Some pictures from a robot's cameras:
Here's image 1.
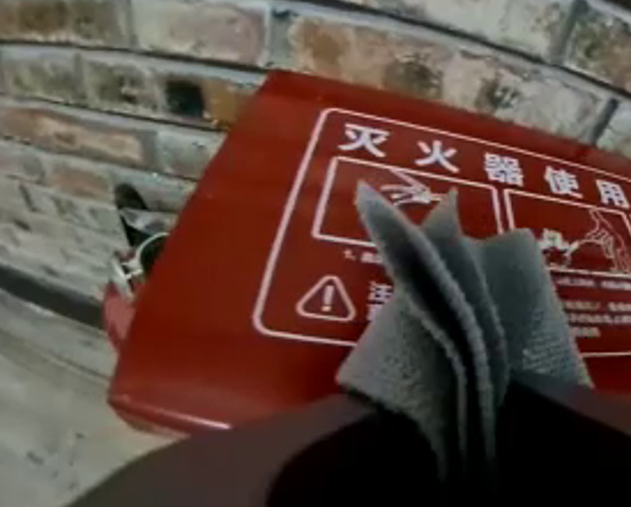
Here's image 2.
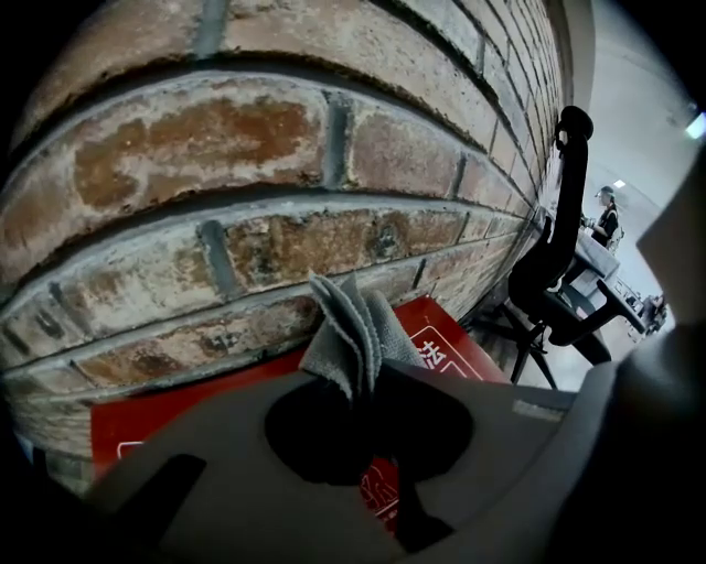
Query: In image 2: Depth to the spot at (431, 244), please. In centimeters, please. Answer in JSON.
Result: {"result_cm": 16.9}
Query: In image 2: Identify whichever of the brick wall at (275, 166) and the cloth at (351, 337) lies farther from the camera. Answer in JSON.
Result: {"result": "cloth"}
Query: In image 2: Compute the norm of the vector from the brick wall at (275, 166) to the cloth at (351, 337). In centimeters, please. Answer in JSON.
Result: {"result_cm": 9.1}
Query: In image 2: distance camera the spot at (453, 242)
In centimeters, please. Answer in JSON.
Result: {"result_cm": 19.6}
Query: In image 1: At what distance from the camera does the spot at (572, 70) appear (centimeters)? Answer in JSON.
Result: {"result_cm": 16.9}
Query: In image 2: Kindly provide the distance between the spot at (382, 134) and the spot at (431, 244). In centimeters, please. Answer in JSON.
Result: {"result_cm": 12.3}
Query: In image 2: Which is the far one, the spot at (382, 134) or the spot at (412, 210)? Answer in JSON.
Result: {"result": "spot at (412, 210)"}
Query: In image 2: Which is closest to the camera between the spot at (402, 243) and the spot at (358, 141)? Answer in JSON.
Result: {"result": "spot at (358, 141)"}
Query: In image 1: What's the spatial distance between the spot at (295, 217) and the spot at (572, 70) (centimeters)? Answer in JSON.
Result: {"result_cm": 20.7}
